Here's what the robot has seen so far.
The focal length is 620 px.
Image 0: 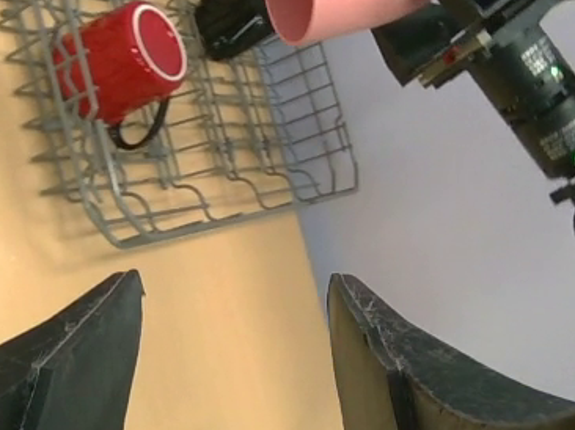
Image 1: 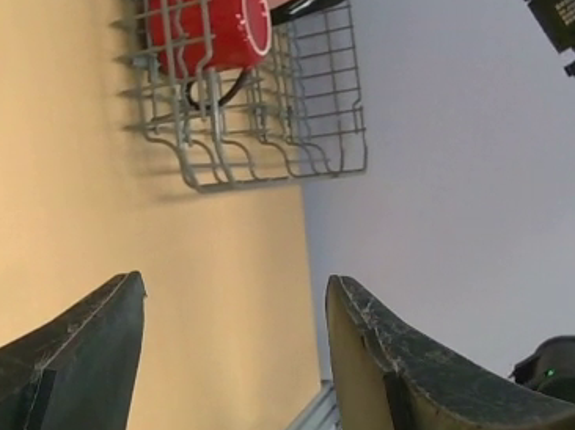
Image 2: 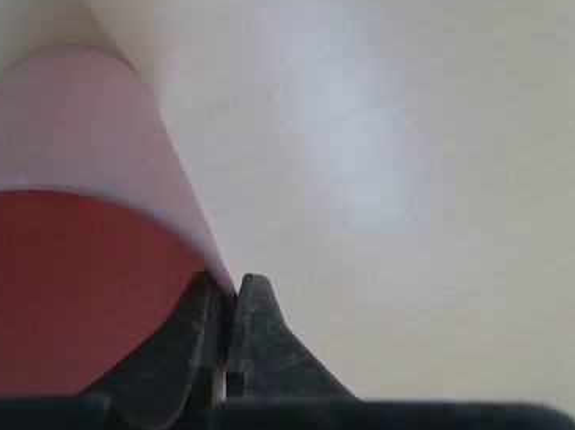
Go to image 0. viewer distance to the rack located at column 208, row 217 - 62.1 cm
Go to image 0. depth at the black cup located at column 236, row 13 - 71.6 cm
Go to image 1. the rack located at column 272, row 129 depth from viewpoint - 80.2 cm
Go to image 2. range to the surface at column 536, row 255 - 33.3 cm
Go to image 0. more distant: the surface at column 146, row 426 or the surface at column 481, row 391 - The surface at column 146, row 426
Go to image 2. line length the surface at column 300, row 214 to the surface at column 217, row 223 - 3.8 cm
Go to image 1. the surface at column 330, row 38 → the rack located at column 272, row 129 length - 18.2 cm
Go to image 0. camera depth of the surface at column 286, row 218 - 83.5 cm
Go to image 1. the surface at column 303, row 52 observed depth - 89.6 cm
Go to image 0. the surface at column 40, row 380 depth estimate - 8.3 cm
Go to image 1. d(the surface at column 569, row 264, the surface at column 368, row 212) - 27.3 cm
